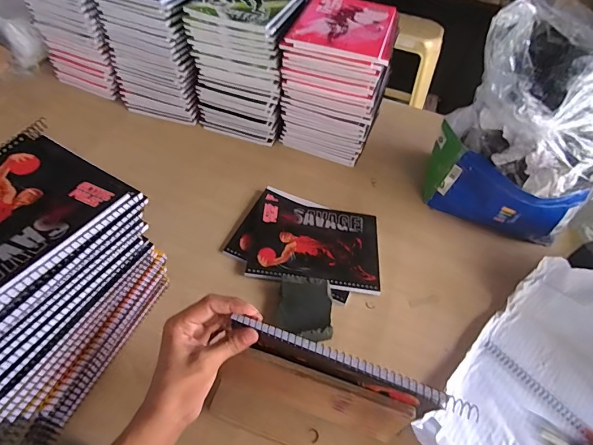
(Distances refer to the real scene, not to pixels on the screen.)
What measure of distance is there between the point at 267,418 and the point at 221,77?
563 millimetres

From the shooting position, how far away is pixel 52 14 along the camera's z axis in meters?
0.728

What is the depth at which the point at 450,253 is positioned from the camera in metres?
0.627

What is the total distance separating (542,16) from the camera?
0.554 m

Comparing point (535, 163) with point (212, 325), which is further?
point (535, 163)

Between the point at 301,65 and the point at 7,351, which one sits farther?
the point at 301,65

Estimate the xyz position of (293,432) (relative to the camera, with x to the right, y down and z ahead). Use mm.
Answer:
(-4, 230, 429)

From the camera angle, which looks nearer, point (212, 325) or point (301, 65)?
point (212, 325)

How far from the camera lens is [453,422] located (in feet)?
1.498

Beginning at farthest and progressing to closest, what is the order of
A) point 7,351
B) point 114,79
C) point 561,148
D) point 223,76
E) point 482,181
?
point 114,79, point 223,76, point 482,181, point 561,148, point 7,351

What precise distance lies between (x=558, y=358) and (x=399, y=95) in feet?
5.995

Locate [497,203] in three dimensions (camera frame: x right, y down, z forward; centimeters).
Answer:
(31.4, -3.1, 59.7)

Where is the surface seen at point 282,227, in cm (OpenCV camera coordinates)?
(-2.3, 0.7, 61.0)

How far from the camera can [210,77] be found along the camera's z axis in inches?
27.64

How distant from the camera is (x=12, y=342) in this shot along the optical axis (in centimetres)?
31.1

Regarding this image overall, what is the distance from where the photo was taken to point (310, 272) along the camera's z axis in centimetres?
56.2

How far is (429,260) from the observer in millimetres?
616

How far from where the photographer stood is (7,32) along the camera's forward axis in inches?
31.47

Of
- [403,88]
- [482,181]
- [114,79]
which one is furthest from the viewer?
[403,88]

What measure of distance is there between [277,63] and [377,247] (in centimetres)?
35.0

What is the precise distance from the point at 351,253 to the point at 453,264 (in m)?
0.166

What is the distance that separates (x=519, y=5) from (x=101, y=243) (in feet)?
2.074

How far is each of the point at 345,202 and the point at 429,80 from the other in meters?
1.652
